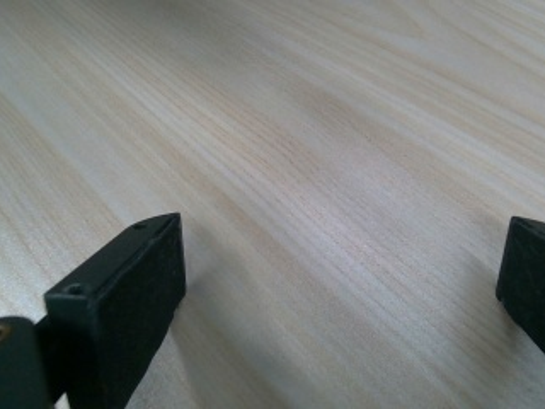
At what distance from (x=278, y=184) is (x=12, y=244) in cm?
8.0

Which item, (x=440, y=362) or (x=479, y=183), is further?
(x=479, y=183)

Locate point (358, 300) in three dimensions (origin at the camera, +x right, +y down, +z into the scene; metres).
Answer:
(0.023, 0.026, 0.098)

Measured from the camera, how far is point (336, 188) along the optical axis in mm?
115

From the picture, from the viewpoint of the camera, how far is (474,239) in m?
0.10

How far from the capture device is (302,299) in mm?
100

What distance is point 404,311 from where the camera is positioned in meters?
0.10

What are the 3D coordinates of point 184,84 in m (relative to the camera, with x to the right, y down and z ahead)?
(-0.032, -0.044, 0.140)

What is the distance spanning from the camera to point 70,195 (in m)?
0.12

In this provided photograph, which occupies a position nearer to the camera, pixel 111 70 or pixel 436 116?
pixel 436 116

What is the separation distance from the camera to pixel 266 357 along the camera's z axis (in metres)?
0.09

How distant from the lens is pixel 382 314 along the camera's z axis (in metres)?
0.10

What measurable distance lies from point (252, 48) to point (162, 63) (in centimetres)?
3.5

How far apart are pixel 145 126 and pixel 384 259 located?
3.58 inches

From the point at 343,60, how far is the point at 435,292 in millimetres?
92

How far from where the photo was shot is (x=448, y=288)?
98 mm

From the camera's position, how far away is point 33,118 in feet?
0.45

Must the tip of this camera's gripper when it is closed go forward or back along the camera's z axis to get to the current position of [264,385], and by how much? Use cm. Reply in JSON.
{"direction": "back", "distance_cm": 2.0}

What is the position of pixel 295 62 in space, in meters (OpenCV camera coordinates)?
(0.009, -0.055, 0.142)

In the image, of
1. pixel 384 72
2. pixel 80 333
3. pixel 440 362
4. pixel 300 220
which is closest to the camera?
pixel 80 333

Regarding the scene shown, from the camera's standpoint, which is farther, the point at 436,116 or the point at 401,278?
the point at 436,116

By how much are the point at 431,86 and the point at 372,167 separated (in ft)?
0.14

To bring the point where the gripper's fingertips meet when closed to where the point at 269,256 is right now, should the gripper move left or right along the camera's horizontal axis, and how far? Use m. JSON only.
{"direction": "left", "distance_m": 0.019}

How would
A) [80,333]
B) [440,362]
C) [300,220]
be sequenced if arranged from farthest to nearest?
[300,220] → [440,362] → [80,333]

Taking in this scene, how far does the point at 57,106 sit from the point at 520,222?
15.1 centimetres

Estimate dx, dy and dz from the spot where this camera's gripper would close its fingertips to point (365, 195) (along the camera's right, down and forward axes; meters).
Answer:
(0.010, -0.009, 0.002)

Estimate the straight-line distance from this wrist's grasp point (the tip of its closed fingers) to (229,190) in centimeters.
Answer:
3.4
